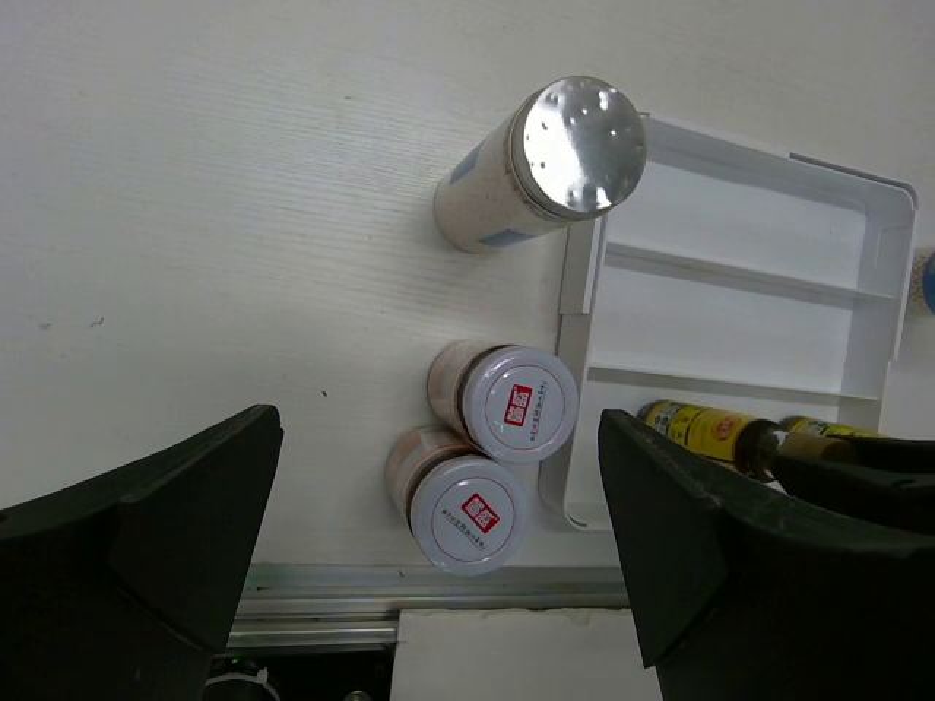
Find the true width of the silver lid. Report lengths in mm. -> approx. 57mm
Distance from camera: which is greater, the white shaker jar seen at 563,161 or the white tray? -> the white tray
